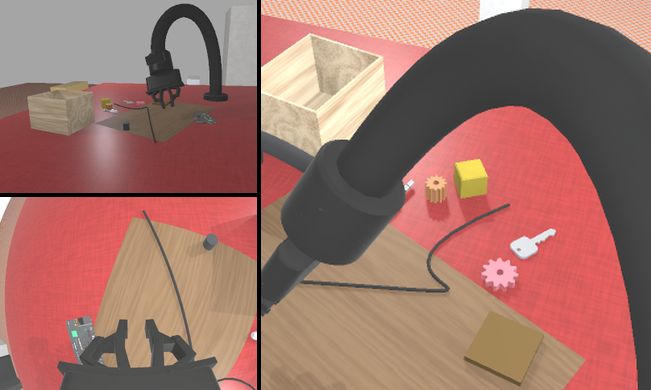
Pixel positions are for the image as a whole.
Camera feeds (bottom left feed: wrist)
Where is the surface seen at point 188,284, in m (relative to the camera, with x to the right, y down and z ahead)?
(0.074, -0.011, 0.142)

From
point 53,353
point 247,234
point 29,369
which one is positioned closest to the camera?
point 247,234

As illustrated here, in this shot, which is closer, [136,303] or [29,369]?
[136,303]

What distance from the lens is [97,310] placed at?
0.577 ft

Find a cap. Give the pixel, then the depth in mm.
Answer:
[210, 242], 119 mm

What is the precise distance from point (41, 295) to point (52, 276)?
0.050m

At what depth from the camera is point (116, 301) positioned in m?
0.168

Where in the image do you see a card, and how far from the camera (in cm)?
(81, 336), 18.2 cm

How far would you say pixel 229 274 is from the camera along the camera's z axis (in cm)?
12.6

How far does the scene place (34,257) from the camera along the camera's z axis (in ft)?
0.753

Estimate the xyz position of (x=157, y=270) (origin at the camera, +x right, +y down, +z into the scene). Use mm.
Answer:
(35, -29, 154)

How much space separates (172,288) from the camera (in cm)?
14.8

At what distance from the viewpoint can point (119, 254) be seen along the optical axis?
16.9 cm

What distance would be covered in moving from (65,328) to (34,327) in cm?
10.6

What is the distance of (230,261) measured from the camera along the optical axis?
0.126 meters

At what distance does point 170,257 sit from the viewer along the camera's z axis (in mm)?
150

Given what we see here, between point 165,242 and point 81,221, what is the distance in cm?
15.1

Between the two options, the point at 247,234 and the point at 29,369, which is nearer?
the point at 247,234

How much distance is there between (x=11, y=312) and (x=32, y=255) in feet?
0.632
